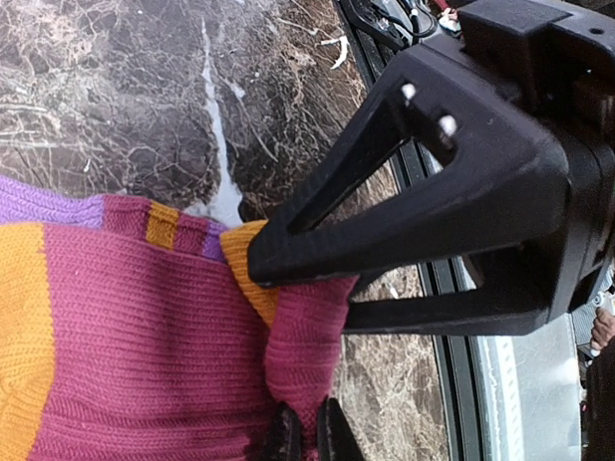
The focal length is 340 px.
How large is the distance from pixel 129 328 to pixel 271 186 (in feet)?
0.265

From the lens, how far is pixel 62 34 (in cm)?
9.2

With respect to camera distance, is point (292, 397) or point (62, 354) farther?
point (292, 397)

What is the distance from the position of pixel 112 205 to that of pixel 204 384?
0.056 metres

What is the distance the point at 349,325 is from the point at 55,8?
16.5 cm

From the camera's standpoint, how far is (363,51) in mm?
241

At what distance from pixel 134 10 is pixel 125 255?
11.6 centimetres

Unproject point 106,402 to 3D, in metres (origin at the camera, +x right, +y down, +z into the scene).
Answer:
(-0.047, 0.040, 0.064)

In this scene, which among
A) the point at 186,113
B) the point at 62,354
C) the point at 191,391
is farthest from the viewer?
the point at 186,113

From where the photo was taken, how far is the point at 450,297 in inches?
3.53

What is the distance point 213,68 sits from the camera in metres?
0.136

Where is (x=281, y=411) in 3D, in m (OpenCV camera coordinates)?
(-0.006, 0.046, 0.078)

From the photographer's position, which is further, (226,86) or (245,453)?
(226,86)

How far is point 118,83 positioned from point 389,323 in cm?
12.3

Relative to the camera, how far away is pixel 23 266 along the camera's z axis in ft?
0.194

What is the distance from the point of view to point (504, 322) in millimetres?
81

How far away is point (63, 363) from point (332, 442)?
0.206 feet

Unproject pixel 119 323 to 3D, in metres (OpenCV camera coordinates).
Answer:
(-0.045, 0.022, 0.071)

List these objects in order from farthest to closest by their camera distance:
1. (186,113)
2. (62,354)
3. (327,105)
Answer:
(327,105)
(186,113)
(62,354)

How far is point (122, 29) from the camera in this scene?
11.1cm

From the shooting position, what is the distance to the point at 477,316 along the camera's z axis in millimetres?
83

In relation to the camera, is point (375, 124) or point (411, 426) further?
point (411, 426)

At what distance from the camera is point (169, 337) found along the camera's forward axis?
81mm
